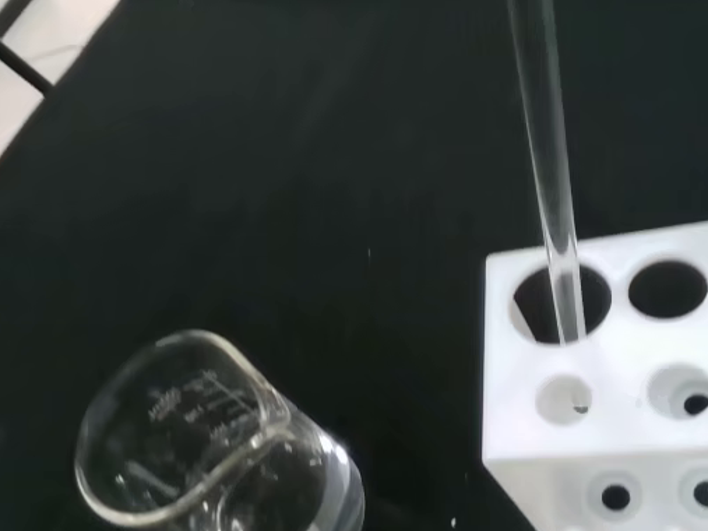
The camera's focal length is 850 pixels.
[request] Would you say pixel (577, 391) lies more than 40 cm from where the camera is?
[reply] No.
